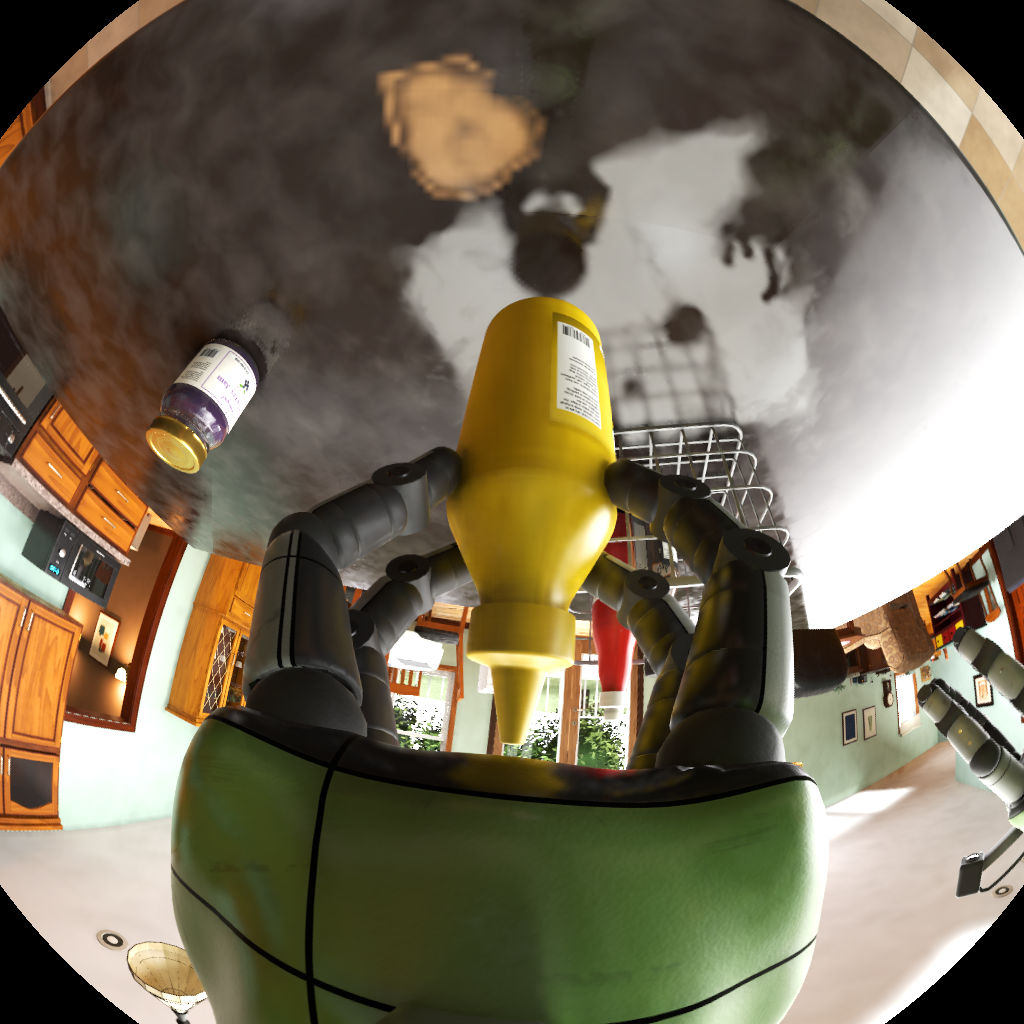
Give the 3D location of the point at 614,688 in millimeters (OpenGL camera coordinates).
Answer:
(101, -174, -341)

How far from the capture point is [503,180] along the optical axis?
6.13 inches

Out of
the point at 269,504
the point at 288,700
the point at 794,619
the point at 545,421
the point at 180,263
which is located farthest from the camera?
the point at 794,619

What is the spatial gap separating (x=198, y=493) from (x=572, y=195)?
67.4cm

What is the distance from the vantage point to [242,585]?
113.58 inches

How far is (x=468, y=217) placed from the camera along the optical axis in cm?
17.7

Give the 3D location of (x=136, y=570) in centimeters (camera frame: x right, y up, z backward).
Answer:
(-450.6, -70.2, -296.0)

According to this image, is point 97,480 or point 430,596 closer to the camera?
point 430,596

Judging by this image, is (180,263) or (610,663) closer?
(180,263)

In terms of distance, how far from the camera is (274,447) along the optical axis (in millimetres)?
380

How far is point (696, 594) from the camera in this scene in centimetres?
63.9

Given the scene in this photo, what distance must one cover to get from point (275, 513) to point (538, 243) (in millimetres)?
536

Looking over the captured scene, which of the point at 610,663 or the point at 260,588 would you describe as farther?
the point at 610,663

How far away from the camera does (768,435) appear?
0.295m

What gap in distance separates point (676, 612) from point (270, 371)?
0.360 metres

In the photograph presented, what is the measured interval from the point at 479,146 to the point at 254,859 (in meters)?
0.256

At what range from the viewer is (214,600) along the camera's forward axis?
2672 millimetres

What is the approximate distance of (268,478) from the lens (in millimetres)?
437

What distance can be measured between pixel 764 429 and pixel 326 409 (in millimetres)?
409

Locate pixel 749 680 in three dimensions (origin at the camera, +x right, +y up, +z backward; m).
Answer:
(0.033, -0.023, -0.042)

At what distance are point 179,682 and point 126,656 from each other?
1.358 meters

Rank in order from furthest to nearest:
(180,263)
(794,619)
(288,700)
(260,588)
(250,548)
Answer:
(794,619)
(250,548)
(180,263)
(260,588)
(288,700)

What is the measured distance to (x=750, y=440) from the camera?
305mm
